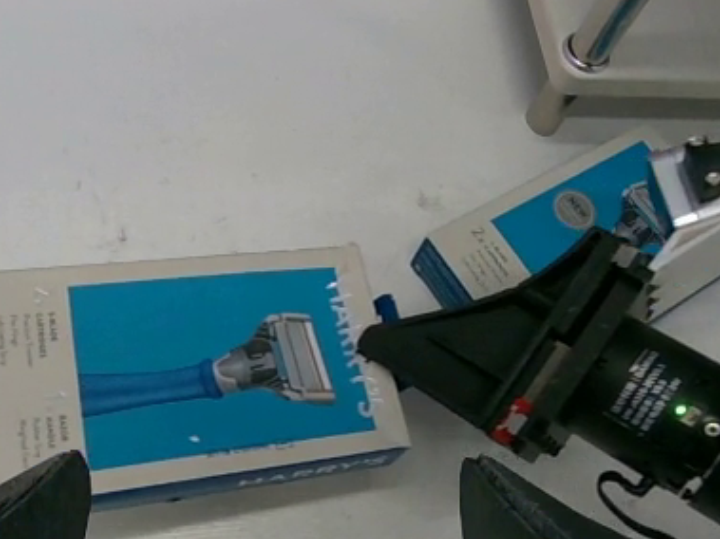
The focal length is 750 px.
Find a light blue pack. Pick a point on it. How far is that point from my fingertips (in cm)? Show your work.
Where the fingertips would meet: at (276, 468), depth ≈ 14.9 cm
Light blue pack: at (202, 374), depth ≈ 35.0 cm
Forward = object depth - fingertip depth = 35.0 - 14.9 = 20.1 cm
Right of the fingertips ≈ -4.2 cm
Down from the fingertips ≈ -2.1 cm
Straight-line distance = √(forward² + right² + down²) = √(20.1² + (-4.2)² + (-2.1)²) = 20.6 cm
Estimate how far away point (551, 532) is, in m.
0.10
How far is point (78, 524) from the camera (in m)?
0.14
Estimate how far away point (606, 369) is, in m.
0.30
